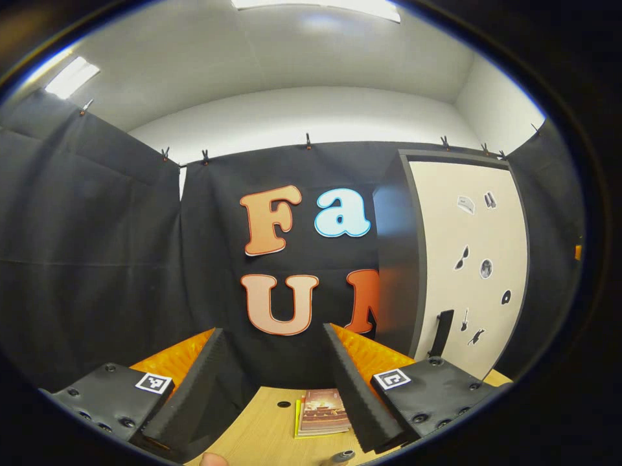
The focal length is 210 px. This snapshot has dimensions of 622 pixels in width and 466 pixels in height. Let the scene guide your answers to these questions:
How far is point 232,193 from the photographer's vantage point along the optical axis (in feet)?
3.047

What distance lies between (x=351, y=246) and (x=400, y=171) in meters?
0.482

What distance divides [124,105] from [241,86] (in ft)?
4.282

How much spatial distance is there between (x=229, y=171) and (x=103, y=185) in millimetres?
633

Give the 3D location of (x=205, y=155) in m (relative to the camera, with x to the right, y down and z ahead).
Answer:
(-0.560, -0.501, 0.962)

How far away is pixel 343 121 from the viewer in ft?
4.571

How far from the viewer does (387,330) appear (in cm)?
50.2

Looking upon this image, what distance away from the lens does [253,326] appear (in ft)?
2.694

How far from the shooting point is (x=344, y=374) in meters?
0.088

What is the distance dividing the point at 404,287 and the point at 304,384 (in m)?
0.773

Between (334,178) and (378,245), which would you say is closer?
(378,245)

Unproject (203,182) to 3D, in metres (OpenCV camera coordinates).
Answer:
(-0.551, -0.309, 0.943)

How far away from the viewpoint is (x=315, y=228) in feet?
2.838

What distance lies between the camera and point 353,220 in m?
0.857

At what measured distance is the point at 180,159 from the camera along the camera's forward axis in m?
0.981

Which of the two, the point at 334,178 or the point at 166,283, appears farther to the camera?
the point at 334,178

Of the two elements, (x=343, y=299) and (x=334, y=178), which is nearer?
(x=343, y=299)

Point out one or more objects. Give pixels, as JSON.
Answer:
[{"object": "cabinet", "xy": [472, 259]}, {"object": "wooden table", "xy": [258, 433]}, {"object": "dark handle", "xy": [443, 332]}, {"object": "small book", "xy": [324, 411]}]
